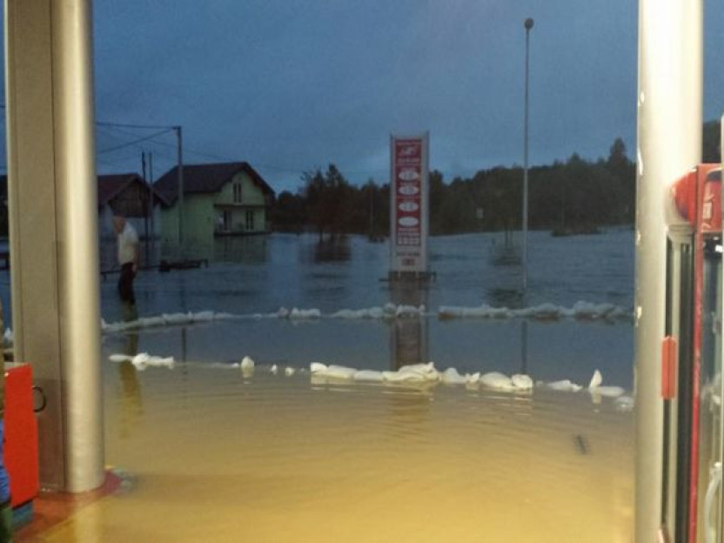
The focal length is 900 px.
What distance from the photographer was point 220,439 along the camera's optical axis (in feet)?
25.8

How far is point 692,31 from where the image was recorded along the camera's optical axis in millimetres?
4083

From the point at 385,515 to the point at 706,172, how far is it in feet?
11.1

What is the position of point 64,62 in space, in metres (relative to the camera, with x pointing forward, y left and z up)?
(6.12, 2.02, 1.43)

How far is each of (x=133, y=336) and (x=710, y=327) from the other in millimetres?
12905

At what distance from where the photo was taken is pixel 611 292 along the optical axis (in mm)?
24498

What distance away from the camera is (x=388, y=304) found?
19419mm

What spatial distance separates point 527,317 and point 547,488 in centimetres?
1162

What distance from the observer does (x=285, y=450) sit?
7488 mm

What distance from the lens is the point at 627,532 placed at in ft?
18.0

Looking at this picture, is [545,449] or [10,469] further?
[545,449]

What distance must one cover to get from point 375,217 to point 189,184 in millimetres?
10121

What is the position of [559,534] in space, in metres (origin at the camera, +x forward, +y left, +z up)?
(5.47, -1.21, -1.61)

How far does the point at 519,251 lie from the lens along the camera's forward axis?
3584 centimetres

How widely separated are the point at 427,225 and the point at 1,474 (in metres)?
18.7

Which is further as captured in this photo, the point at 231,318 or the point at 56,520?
the point at 231,318

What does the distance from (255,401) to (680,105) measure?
21.2ft

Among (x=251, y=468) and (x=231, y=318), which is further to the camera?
(x=231, y=318)

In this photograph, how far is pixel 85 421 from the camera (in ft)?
20.2

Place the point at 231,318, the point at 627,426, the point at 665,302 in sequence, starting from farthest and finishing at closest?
the point at 231,318 → the point at 627,426 → the point at 665,302

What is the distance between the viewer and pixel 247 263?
37.8 meters

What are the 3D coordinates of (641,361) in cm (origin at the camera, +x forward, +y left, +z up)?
(409, -128, -41)

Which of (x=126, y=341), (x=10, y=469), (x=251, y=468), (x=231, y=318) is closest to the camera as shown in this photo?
(x=10, y=469)
